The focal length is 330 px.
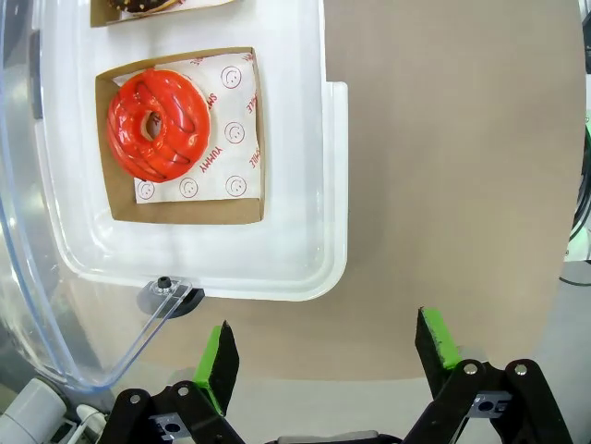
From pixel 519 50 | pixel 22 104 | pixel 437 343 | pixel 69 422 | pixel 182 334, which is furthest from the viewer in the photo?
pixel 69 422

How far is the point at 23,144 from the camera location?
0.828 feet

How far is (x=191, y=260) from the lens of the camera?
303mm

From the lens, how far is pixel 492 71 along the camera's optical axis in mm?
226

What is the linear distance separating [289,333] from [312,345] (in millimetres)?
29

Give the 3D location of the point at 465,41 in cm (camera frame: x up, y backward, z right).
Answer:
(15.3, -22.0, 14.1)

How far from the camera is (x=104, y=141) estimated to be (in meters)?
0.248

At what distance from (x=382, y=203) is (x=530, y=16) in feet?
0.753

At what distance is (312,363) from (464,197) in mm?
235

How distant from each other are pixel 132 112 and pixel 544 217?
385 mm

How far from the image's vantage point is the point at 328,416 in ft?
3.926

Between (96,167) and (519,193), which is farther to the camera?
(96,167)

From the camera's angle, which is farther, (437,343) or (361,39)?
(361,39)

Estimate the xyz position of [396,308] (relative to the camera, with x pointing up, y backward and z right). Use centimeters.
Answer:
(-8.1, -31.5, 10.1)

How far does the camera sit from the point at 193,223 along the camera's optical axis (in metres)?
0.264

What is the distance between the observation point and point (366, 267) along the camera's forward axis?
301mm

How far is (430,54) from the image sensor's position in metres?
0.229

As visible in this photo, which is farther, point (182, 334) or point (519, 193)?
point (182, 334)

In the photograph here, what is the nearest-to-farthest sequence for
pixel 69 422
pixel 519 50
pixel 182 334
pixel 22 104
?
pixel 519 50, pixel 22 104, pixel 182 334, pixel 69 422

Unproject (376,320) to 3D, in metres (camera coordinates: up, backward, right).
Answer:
(-0.095, -0.322, 0.083)

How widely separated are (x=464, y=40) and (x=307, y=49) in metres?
0.131

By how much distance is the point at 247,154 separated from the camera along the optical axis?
0.865 ft

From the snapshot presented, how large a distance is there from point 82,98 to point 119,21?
0.091m
